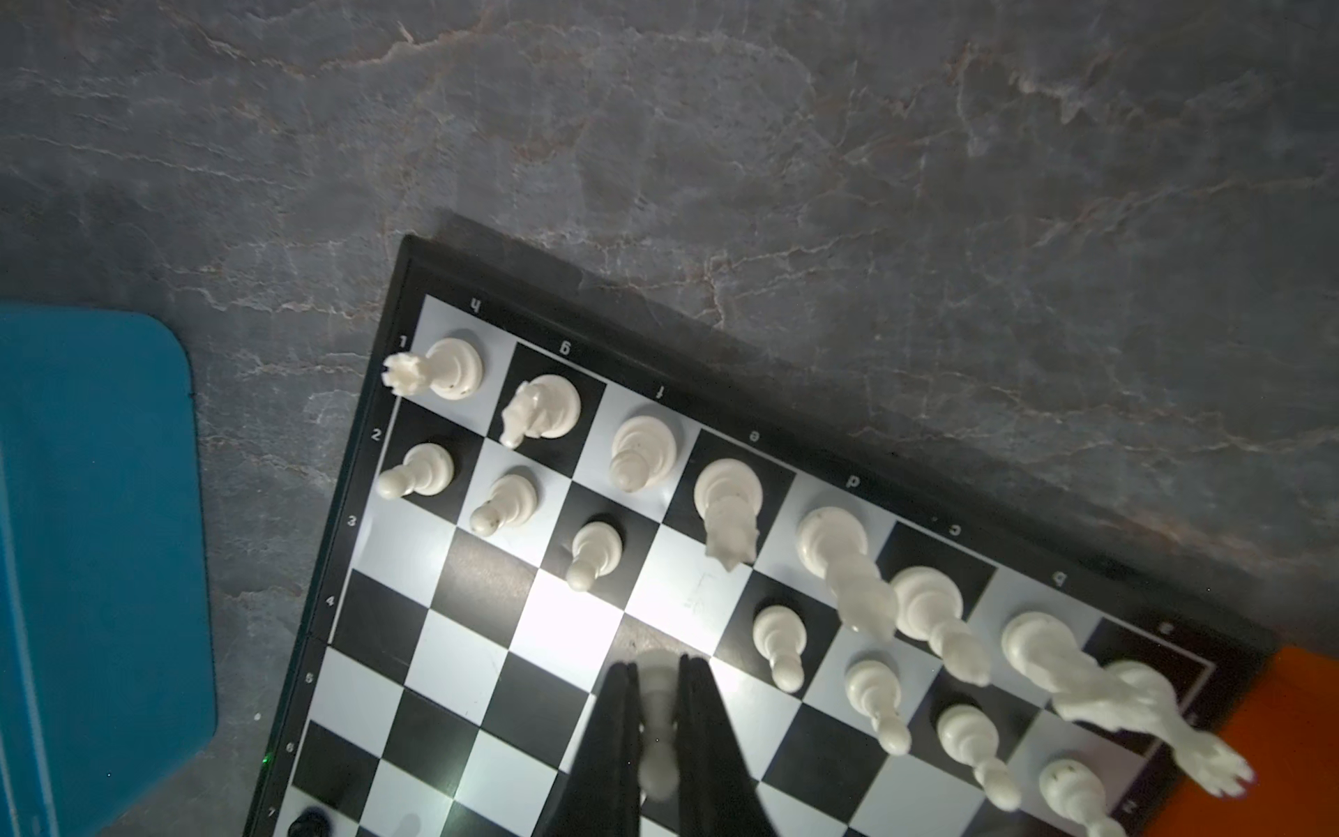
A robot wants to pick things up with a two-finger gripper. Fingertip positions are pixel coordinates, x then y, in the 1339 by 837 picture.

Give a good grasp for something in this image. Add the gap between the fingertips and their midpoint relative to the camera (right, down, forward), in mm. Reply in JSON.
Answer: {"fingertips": [[499, 407], [602, 410]], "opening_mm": 32, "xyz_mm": [-32, -2, 141]}

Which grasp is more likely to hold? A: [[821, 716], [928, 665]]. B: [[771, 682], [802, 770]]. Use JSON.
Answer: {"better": "A", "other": "misses"}

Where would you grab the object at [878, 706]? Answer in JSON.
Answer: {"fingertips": [[819, 714], [937, 673]]}

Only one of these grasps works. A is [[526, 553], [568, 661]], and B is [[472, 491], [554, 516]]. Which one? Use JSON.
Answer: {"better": "B", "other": "misses"}

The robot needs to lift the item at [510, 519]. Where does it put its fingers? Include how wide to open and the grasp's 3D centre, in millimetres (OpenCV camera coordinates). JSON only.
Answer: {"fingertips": [[488, 444], [530, 557]], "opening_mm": 37, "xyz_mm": [-46, 26, 150]}

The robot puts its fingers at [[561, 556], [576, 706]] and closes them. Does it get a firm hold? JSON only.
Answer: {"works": false, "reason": "finger_hits_object"}

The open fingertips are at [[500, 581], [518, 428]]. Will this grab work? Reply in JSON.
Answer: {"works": false, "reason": "misses"}

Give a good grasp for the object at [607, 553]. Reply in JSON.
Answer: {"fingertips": [[585, 625], [604, 472]]}

